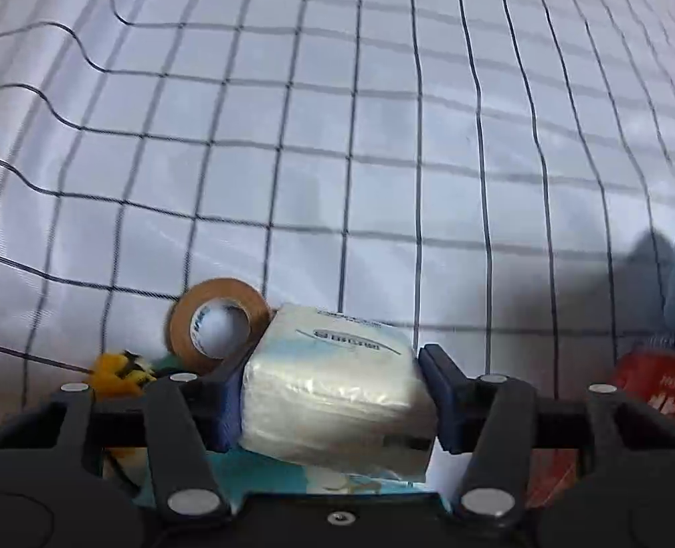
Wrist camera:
<question>What distance is the point at (582, 433) from the camera at in centimeters? Return JSON.</question>
<answer>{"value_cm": 8.7}</answer>
<question>need distance the point at (199, 267) to the point at (582, 433)
In centimeters, please. Return JSON.</question>
<answer>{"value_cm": 16.9}</answer>
<question>closer one? the point at (304, 462) / the point at (471, 349)
Return JSON.</question>
<answer>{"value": "point at (304, 462)"}</answer>
<question>Between the point at (199, 267) and the point at (615, 115), which is at greater depth? Return JSON.</question>
<answer>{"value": "point at (615, 115)"}</answer>
<question>I want to know how far the point at (522, 348) is from the camera. In centimeters, please. Return JSON.</question>
<answer>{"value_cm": 21.8}</answer>
<question>Could you estimate how far the point at (115, 97) is from the camera in centimeters? Return JSON.</question>
<answer>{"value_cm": 23.3}</answer>
<question>what's the real distance the point at (615, 115) to the point at (471, 349)
In centimeters, please. Return JSON.</question>
<answer>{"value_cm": 18.7}</answer>
